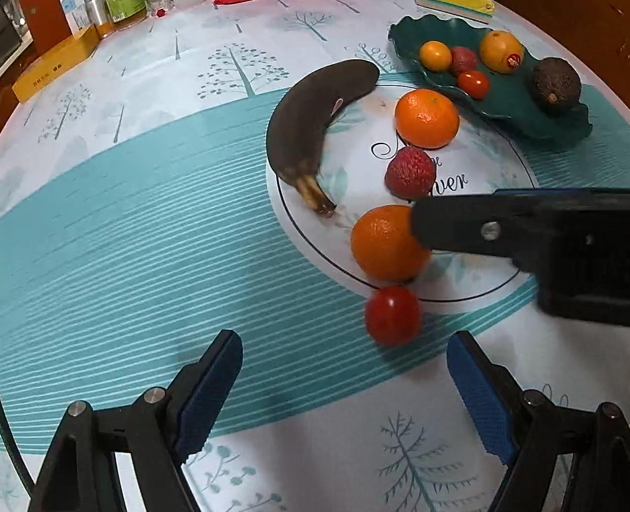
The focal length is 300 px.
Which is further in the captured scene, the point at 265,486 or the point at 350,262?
the point at 350,262

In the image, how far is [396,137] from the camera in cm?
20.0

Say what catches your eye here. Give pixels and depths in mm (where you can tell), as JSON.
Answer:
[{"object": "dark green dish", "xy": [515, 109], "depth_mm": 219}, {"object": "small tomato", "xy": [391, 314], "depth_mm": 123}, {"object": "red lychee-like fruit", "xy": [409, 171], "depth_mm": 154}, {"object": "avocado", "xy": [557, 83], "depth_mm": 188}, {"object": "blackened banana", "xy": [315, 119], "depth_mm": 177}, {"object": "yellow box", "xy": [55, 67]}]

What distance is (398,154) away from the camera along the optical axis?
0.160 m

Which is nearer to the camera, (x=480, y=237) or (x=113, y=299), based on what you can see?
(x=480, y=237)

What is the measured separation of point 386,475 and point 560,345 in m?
0.128

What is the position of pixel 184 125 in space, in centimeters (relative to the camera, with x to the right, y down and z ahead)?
(-10.7, -10.4, 21.1)

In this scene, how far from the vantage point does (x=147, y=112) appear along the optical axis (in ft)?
0.737

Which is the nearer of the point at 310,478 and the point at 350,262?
the point at 310,478

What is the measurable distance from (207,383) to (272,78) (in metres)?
0.250

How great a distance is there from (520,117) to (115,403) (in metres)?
0.380

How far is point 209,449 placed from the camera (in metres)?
0.118

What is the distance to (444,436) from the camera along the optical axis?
118 millimetres

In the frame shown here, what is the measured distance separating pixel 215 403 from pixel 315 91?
0.612 ft

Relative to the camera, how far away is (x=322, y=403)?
0.129 metres

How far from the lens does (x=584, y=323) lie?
0.136m

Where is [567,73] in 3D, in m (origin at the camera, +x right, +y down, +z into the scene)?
(0.249, -0.188, 0.180)

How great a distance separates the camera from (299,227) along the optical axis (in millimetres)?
169
